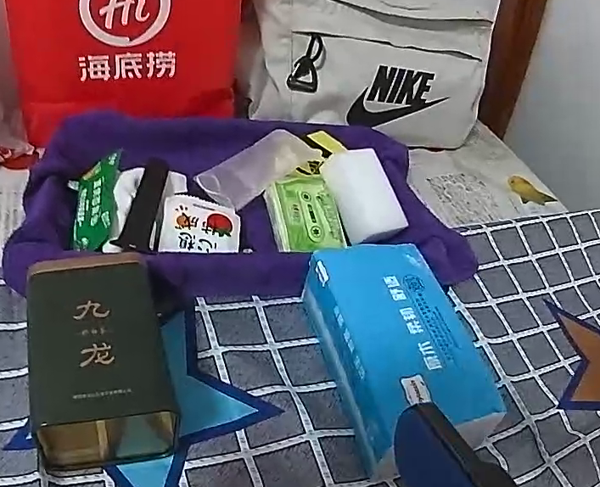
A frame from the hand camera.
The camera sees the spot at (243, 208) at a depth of 46.8 centimetres.
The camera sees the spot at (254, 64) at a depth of 55.0 centimetres.
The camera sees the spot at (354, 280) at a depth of 35.5 centimetres.
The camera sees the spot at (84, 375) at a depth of 25.1 centimetres.
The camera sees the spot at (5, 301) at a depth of 33.0 centimetres.
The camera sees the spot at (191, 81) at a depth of 50.3 centimetres.
